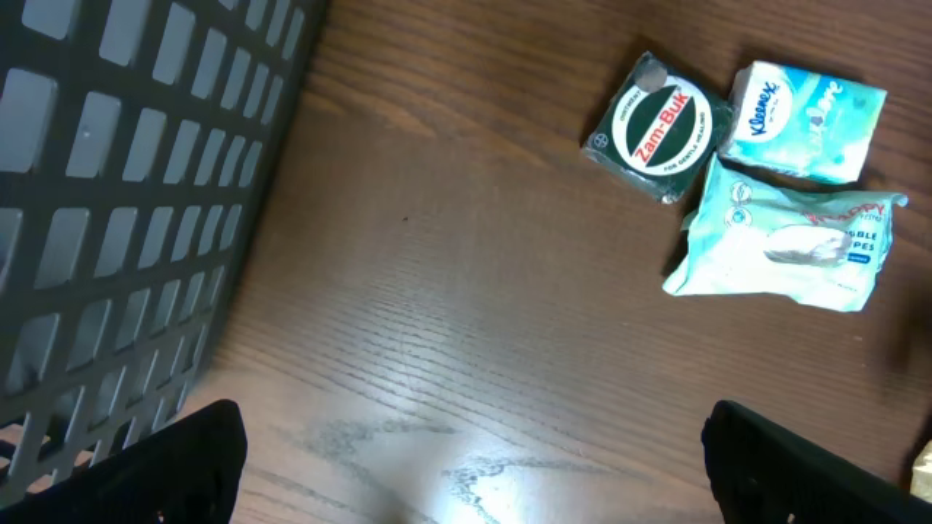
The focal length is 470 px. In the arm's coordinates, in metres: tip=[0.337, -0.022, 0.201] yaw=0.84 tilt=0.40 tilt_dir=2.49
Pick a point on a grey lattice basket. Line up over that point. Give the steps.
Grey lattice basket: at (150, 82)
Where the gripper would land: (479, 295)
Gap right in the image ≈ -0.107 m
Gap up in the image ≈ 0.088 m
Image right, in the arm's axes = (cos(yaw), sin(yaw)) = (cos(0.84), sin(0.84)) = (0.667, 0.745)
Image up, in the arm's axes = (-sin(yaw), cos(yaw)) = (-0.745, 0.667)
Move = gap right × image right + gap up × image up = -0.107 × (0.667, 0.745) + 0.088 × (-0.745, 0.667) = (-0.137, -0.021) m
Target = tip + move = (0.337, -0.022) + (-0.137, -0.021) = (0.200, -0.043) m
Distance to move = √((-0.137)² + (-0.021)²) = 0.139 m
Lined up before the move (within 0.02 m)? 0.139 ≥ 0.02, so no
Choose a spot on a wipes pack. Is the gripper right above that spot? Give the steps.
Wipes pack: at (788, 242)
Where the gripper would land: (479, 295)
Gap right in the image ≈ 0.170 m
Gap up in the image ≈ 0.037 m
Image right, in the arm's axes = (cos(yaw), sin(yaw)) = (cos(0.84), sin(0.84)) = (0.667, 0.745)
Image up, in the arm's axes = (-sin(yaw), cos(yaw)) = (-0.745, 0.667)
Move = gap right × image right + gap up × image up = 0.170 × (0.667, 0.745) + 0.037 × (-0.745, 0.667) = (0.086, 0.151) m
Target = tip + move = (0.337, -0.022) + (0.086, 0.151) = (0.423, 0.129) m
Distance to move = √(0.086² + 0.151²) = 0.174 m
Lined up (within 0.02 m)? 0.174 ≥ 0.02, so no
